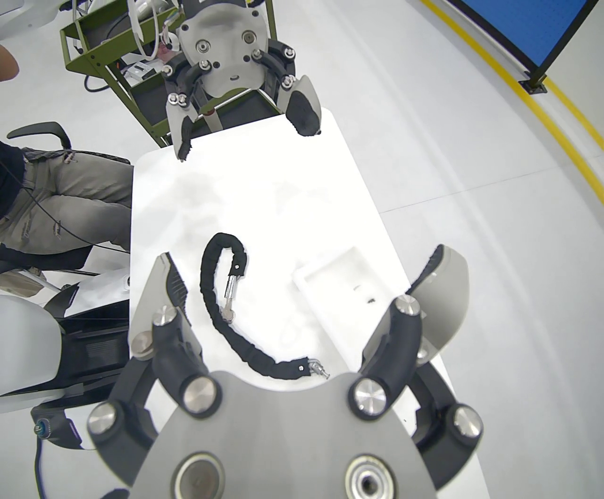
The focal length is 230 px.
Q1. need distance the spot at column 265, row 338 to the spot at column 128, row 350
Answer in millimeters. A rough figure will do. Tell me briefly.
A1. Roughly 677 millimeters in a straight line.

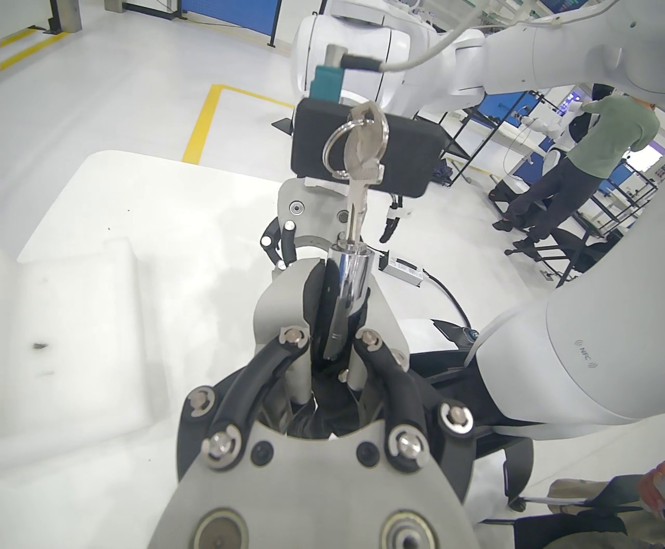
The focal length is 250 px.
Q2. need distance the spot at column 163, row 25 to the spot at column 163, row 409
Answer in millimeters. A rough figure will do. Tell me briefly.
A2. Roughly 4924 millimeters in a straight line.

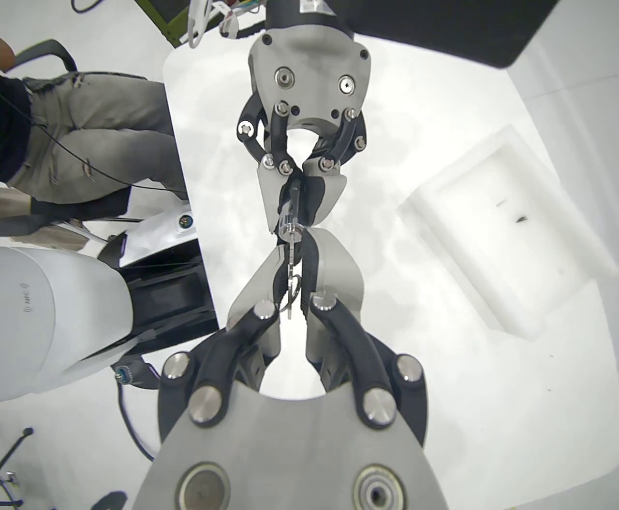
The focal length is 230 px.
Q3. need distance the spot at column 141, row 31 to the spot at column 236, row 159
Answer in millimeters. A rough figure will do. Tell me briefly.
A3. Roughly 1593 millimeters in a straight line.

